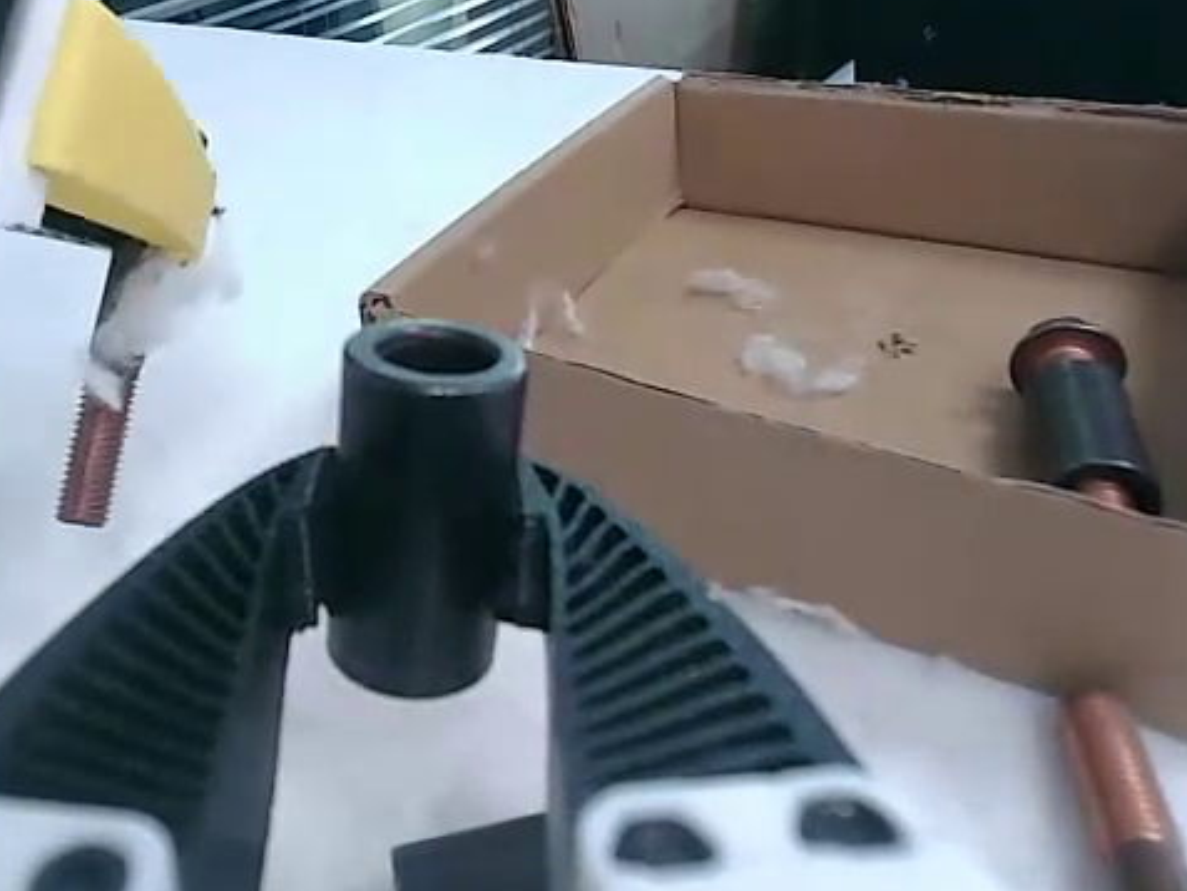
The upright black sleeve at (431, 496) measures 21 mm across.
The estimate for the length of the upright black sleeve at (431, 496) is 42 mm.
